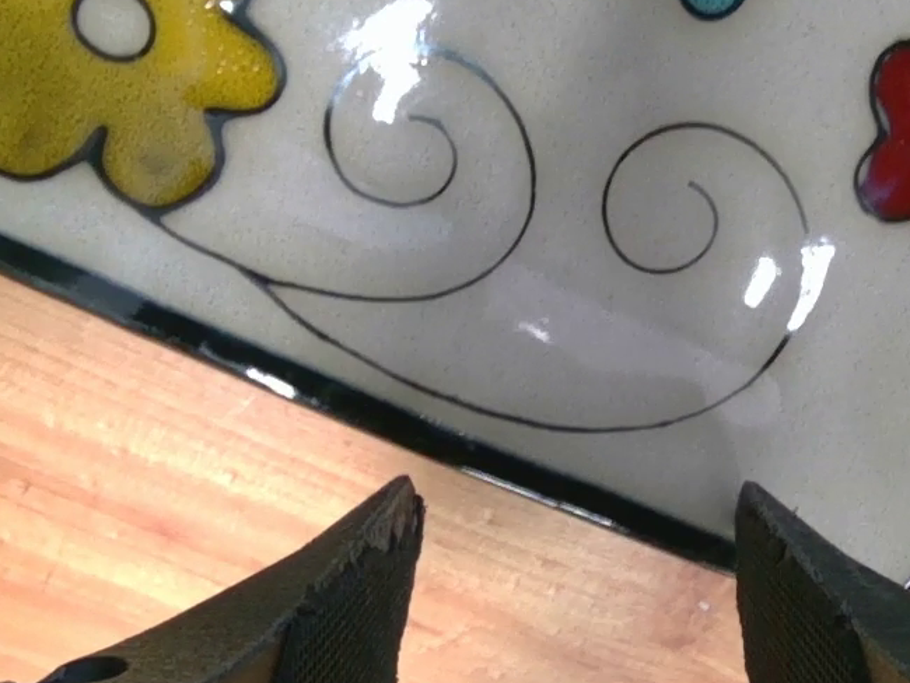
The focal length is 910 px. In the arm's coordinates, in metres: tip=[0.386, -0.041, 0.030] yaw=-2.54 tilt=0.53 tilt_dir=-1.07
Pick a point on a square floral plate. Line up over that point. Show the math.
Square floral plate: pixel (674, 185)
Spot straight below the gripper: (572, 488)
Error right in the picture ≈ 0.015 m
Error up in the picture ≈ 0.050 m
Picture right, in the arm's axes = (cos(yaw), sin(yaw)) = (cos(-2.54), sin(-2.54)) = (-0.824, -0.566)
Picture up, in the arm's axes = (-sin(yaw), cos(yaw)) = (0.566, -0.824)
Move = error right * picture right + error up * picture up = 0.015 * (-0.824, -0.566) + 0.050 * (0.566, -0.824) = (0.016, -0.050) m
Goal = tip + move = (0.386, -0.041) + (0.016, -0.050) = (0.402, -0.091) m
Length of the move = sqrt(0.016^2 + (-0.050)^2) = 0.052 m
Lined up before the move (within 0.02 m)? 0.052 >= 0.02, so no
